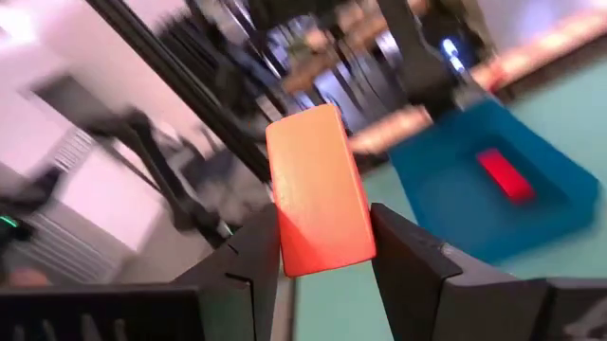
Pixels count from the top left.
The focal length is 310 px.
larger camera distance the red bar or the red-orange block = red bar
